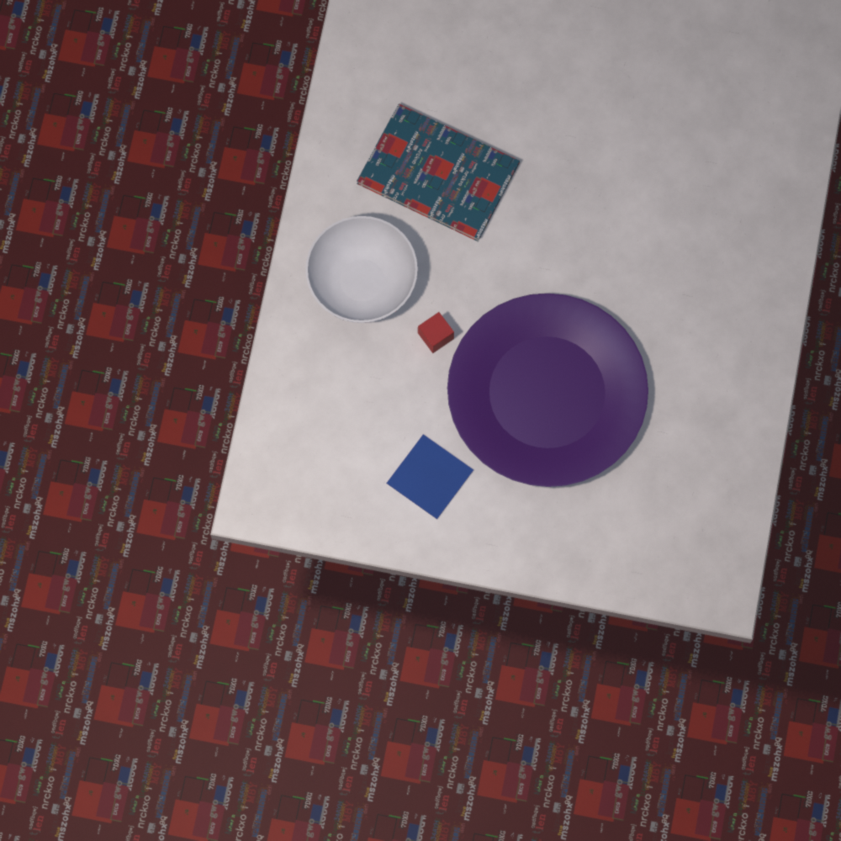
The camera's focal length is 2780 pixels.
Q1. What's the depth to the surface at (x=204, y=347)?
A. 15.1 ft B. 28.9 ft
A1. A.

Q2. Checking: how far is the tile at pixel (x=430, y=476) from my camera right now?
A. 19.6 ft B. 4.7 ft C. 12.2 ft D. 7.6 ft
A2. C.

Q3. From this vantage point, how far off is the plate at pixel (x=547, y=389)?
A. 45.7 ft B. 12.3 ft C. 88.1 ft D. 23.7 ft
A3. B.

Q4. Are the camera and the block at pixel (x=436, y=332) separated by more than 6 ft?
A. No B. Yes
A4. B.

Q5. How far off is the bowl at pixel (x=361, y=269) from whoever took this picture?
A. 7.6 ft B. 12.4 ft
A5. B.

